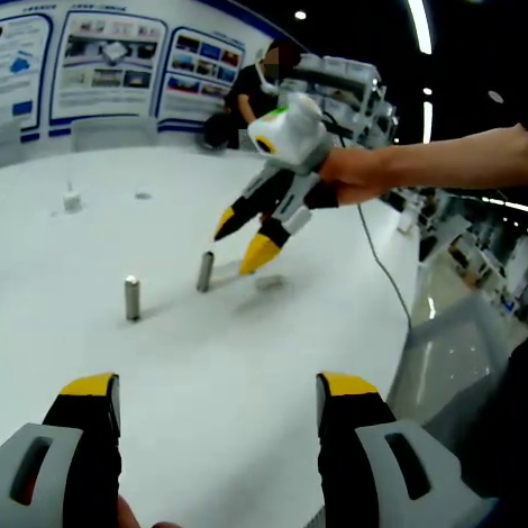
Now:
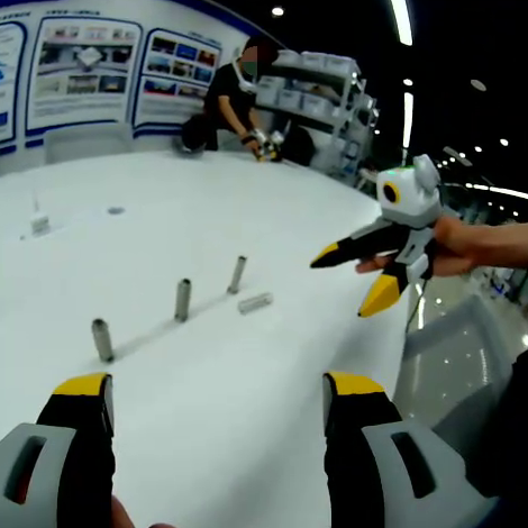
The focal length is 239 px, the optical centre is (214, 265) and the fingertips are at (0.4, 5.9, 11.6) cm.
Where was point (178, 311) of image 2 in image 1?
[199, 283]
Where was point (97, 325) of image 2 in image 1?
[128, 284]
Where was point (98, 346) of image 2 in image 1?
[127, 304]
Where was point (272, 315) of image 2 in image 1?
[286, 295]
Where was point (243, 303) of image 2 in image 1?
[260, 282]
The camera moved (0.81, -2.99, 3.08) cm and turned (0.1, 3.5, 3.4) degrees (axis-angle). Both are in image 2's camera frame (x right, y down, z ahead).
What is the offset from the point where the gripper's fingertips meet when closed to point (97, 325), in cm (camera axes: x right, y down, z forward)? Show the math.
In image 1: (128, 284)
Lens distortion: too large to triangulate
Estimated depth: about 18.4 cm
Right of the camera: about -10.1 cm
Down from the camera: about 5.2 cm
From the fingertips = (right, down, depth) - fingertips = (-10.1, 5.2, 18.4) - (0.4, 5.9, 11.6) = (-10.5, -0.7, 6.8) cm
Is that point where the fingertips would close? no
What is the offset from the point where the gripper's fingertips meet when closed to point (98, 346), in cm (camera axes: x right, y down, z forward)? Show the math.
In image 1: (127, 304)
Lens distortion: too large to triangulate
Estimated depth: about 19.5 cm
Right of the camera: about -10.8 cm
Down from the camera: about 7.6 cm
From the fingertips = (right, down, depth) - fingertips = (-10.8, 7.6, 19.5) - (0.4, 5.9, 11.6) = (-11.2, 1.7, 7.9) cm
Is that point where the fingertips would close? no
